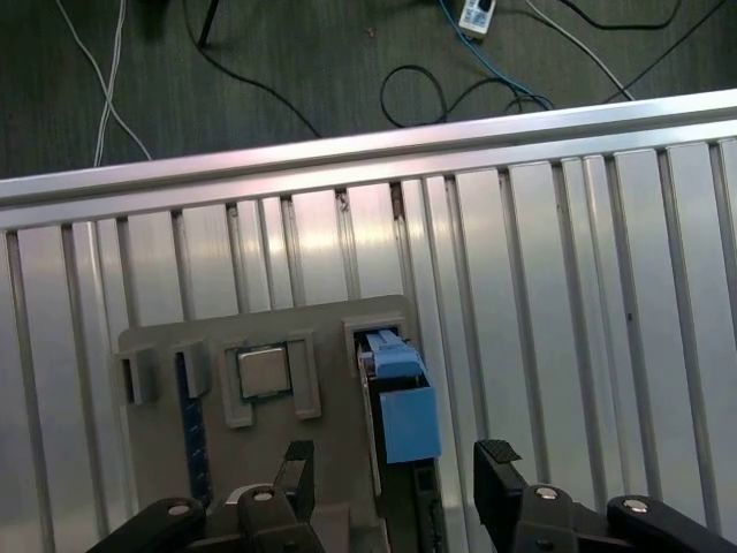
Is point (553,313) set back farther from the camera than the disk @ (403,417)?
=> yes
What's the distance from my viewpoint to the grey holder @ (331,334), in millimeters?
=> 319
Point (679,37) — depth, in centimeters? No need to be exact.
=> 121
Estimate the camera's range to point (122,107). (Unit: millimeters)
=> 1170
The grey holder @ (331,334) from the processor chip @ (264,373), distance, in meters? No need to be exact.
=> 0.05
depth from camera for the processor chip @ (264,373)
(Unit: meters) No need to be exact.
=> 0.31
